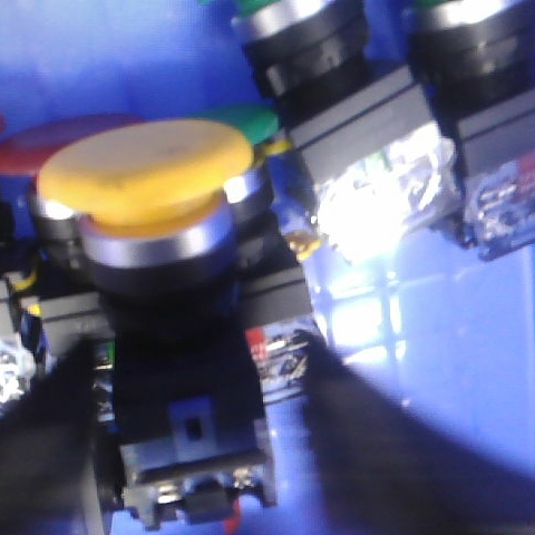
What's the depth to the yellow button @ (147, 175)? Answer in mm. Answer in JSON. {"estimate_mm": 86}
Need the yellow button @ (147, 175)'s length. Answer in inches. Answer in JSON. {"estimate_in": 1.4}
